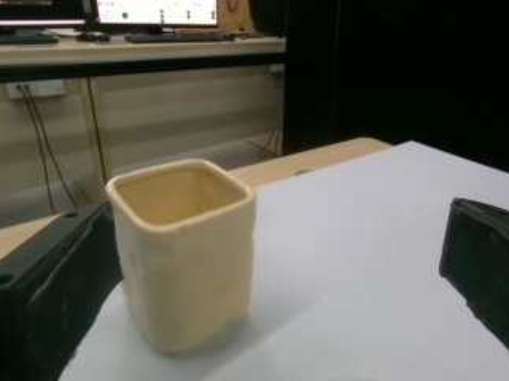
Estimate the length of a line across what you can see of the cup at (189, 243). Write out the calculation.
True span ≈ 13.3 cm
Opposite edges: (176, 162), (206, 341)
Apparent span = sqrt((206 - 176)^2 + (341 - 162)^2) = 181 px
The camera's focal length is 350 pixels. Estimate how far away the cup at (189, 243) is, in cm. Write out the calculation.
Distance = focal length * true span / apparent span = 350 * 13.3 / 181 = 25.7 cm
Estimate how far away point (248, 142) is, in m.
2.056
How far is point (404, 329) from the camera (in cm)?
26.8
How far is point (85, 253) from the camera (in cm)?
7.6
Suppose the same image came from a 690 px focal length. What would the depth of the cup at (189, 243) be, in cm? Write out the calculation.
Distance = focal length * true span / apparent span = 690 * 13.3 / 181 = 50.7 cm
